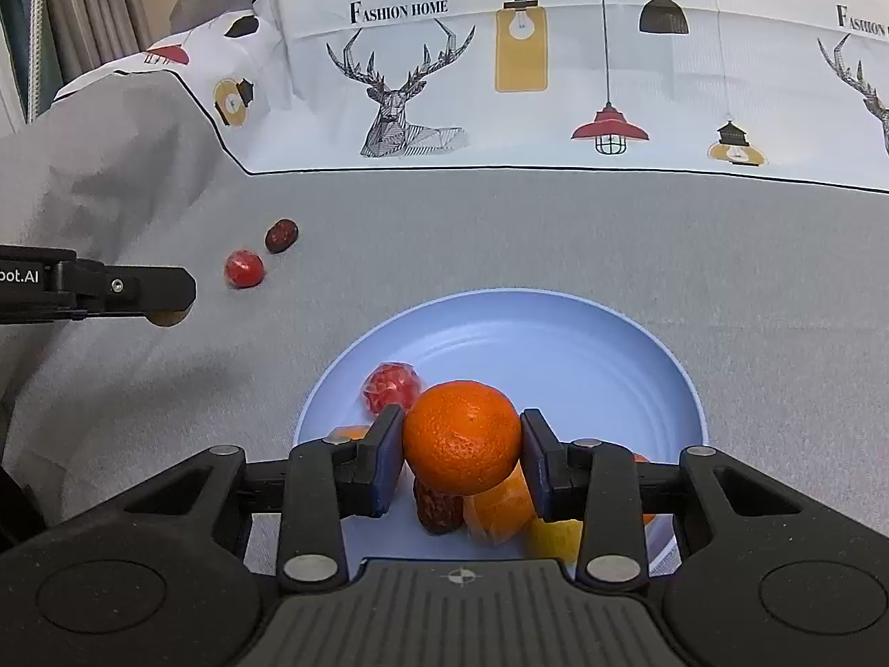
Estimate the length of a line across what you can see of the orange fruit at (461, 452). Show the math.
Real size ≈ 3.0 cm
Edges: (461, 381), (461, 495)
Size in pixels = 495 − 381 = 114 px
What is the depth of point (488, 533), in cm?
20.5
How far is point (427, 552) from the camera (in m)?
0.213
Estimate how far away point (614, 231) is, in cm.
39.9
